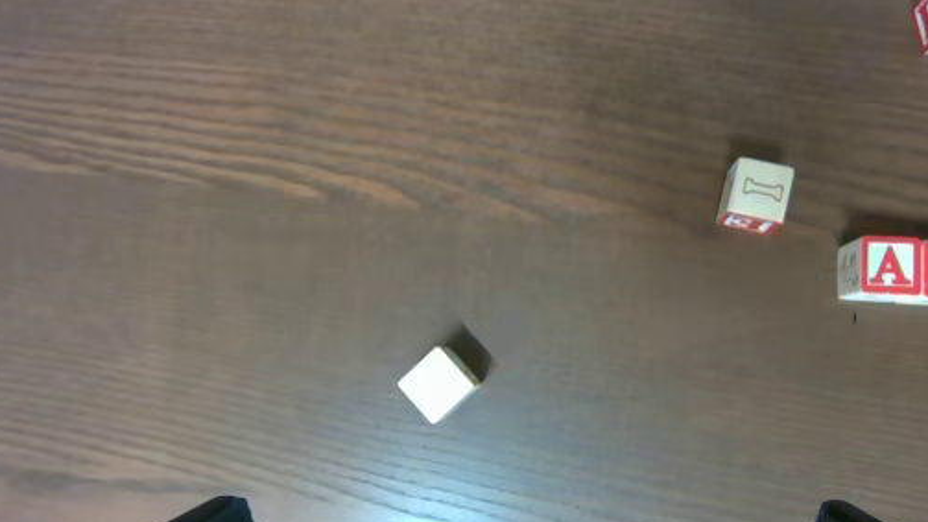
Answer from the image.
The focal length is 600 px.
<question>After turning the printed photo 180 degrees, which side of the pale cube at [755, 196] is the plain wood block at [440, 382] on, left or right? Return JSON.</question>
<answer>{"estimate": "right"}</answer>
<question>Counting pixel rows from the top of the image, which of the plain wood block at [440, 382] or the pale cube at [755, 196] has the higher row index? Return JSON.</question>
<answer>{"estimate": "the plain wood block"}</answer>
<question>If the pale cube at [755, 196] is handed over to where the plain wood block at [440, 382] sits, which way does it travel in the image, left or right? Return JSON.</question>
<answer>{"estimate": "left"}</answer>
